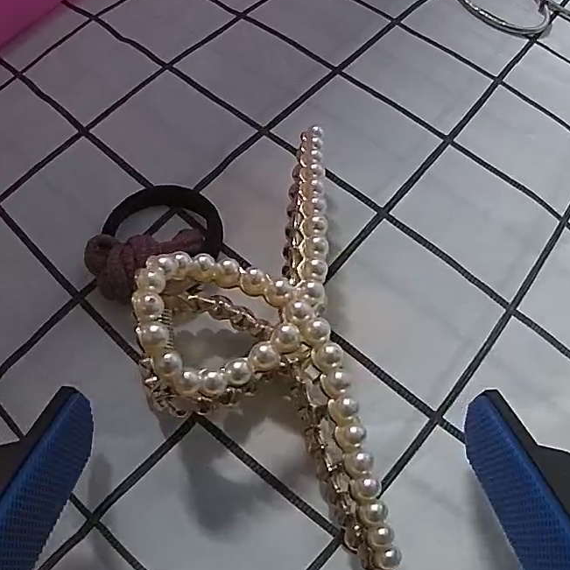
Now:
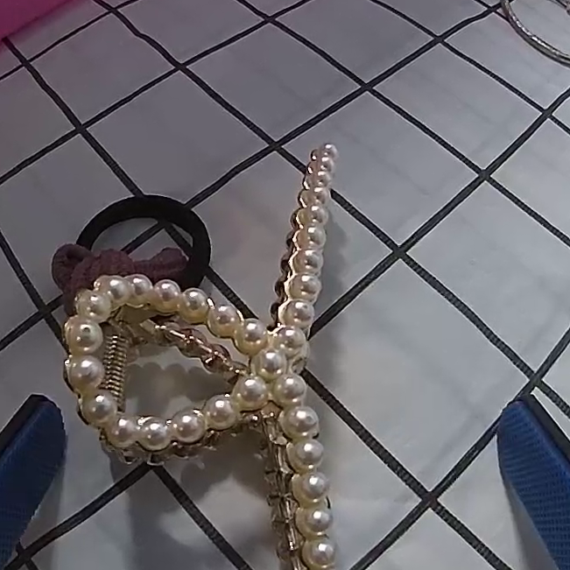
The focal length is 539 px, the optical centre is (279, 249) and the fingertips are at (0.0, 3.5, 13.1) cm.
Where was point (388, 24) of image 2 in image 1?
[349, 11]
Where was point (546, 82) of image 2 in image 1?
[496, 52]
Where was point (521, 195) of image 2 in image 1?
[482, 155]
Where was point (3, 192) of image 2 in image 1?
[19, 196]
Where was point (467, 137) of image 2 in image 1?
[430, 107]
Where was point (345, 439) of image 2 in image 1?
[359, 375]
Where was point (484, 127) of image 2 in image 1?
[444, 97]
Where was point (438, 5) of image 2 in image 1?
out of view
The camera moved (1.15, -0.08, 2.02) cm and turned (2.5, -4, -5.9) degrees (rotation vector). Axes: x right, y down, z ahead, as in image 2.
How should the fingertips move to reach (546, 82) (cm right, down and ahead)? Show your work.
In image 1: (496, 52)
Lens distortion: large, but it has little effect on this depth
Without the rotation = (496, 52) rotated by (-2.5, 4, 5.9) degrees = (556, 98)
Shift in y = 98 - 82 = 16 px
Pixels from centre = 98 - 249 = -151 px
Depth = (focal length · move down - pixels from centre · move ahead) / shift = (539 · (-0.08) - (-151) · 2.02) / 16 = (-43.12 - (-305.02)) / 16 = 261.9 / 16 = 16.4 cm
Right of the camera ≈ 9.3 cm
Down from the camera ≈ -5.8 cm
From the fingertips = (right, down, depth) - fingertips = (9.3, -5.8, 16.4) - (0.0, 3.5, 13.1) = (9.3, -9.3, 3.3) cm
Would the fingertips close on that exact spot? no
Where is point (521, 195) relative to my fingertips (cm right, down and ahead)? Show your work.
In image 1: (482, 155)
Lens distortion: too large to triangulate
Depth by eye ≈ 14.3 cm
Right of the camera ≈ 6.9 cm
Down from the camera ≈ -1.5 cm
From the fingertips = (right, down, depth) - fingertips = (6.9, -1.5, 14.3) - (0.0, 3.5, 13.1) = (6.9, -5.0, 1.2) cm
Would the fingertips close on that exact spot? no
